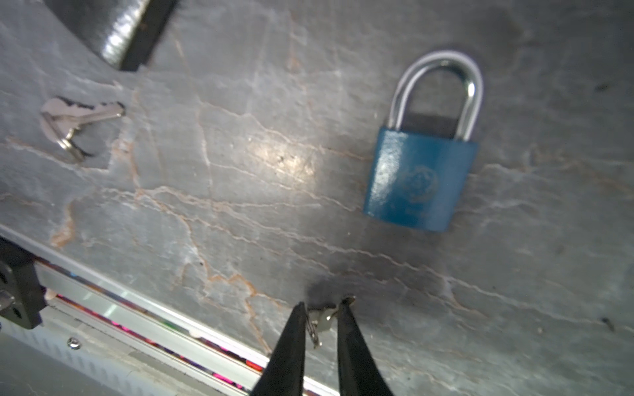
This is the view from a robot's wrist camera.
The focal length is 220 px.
Using column numbers that increase to the right, is the column of the blue padlock located at x=421, y=179 the smaller number compared with the small key located at x=320, y=323? -> no
Which side of the blue padlock located at x=421, y=179, right or left from the camera's view, is farther from the small key located at x=320, y=323 for a hand to reach in? -> right
